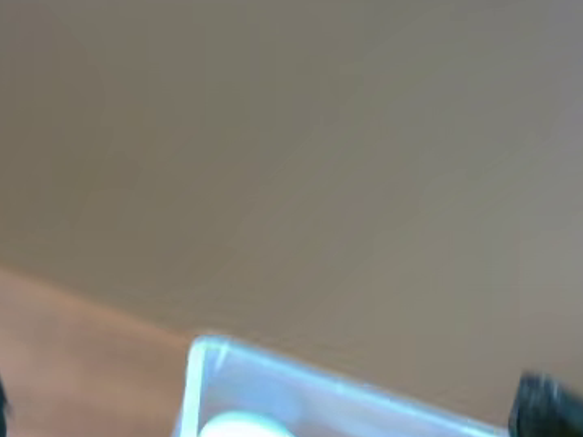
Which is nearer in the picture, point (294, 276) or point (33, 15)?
point (33, 15)

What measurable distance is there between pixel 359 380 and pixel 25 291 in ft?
1.581

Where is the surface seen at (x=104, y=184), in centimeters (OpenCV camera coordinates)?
(-23.9, -4.4, 65.9)

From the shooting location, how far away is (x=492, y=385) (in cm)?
79.9

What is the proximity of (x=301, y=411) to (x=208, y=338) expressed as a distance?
256 millimetres

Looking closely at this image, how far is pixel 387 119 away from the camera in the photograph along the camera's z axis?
25.62 inches

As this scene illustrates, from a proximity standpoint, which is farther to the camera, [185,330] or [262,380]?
[185,330]

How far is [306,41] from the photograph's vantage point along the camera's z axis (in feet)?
2.013

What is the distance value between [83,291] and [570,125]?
666 millimetres

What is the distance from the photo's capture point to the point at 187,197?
0.671m

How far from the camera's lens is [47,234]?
0.676 m

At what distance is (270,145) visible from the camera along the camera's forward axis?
654mm

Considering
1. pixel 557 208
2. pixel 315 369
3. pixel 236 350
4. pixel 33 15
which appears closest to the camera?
pixel 236 350

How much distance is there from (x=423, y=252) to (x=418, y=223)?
0.143 feet

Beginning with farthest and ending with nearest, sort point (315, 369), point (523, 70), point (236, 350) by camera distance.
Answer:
point (315, 369) > point (523, 70) > point (236, 350)

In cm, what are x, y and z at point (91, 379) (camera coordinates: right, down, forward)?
(-22.3, 17.9, 57.5)

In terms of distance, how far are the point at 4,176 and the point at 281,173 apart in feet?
1.157

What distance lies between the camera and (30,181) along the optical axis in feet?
2.136

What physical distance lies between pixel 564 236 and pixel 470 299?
0.148m

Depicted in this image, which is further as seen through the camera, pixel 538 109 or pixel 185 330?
pixel 185 330

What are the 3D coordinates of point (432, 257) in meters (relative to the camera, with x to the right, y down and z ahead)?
(0.188, 0.052, 0.720)

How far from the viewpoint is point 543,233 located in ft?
2.348

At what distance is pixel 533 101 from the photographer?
653mm
